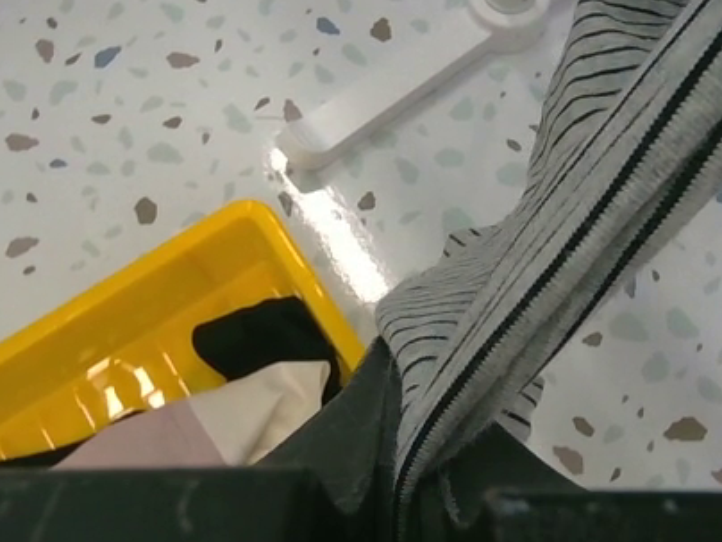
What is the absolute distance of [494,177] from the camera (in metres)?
0.452

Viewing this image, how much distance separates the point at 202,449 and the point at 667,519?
313mm

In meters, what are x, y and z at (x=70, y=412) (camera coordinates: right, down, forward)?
(-0.166, 0.081, 0.416)

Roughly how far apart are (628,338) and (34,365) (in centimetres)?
33.7

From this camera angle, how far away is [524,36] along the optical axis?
467 mm

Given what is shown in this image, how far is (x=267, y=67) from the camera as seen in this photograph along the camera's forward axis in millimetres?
489

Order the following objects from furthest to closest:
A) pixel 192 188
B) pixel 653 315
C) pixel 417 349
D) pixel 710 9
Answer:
pixel 192 188
pixel 653 315
pixel 417 349
pixel 710 9

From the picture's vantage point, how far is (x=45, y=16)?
0.512 meters

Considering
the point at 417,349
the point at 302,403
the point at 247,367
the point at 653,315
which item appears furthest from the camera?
the point at 653,315

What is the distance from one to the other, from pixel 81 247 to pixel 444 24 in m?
0.276

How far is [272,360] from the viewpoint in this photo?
1.221 ft

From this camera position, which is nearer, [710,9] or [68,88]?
[710,9]

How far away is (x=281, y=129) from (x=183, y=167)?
0.068 meters

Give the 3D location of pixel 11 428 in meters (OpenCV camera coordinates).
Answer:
(-0.199, 0.090, 0.415)

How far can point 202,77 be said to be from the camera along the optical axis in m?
0.489

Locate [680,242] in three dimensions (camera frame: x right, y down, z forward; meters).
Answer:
(0.202, -0.018, 0.430)

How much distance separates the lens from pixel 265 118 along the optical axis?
47.6cm

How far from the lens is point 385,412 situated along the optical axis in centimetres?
10.0

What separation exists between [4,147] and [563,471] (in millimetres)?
412

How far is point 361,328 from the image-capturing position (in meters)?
0.427

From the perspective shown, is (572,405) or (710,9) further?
(572,405)

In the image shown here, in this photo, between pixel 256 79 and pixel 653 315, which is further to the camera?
pixel 256 79

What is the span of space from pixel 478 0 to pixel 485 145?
9.8 centimetres
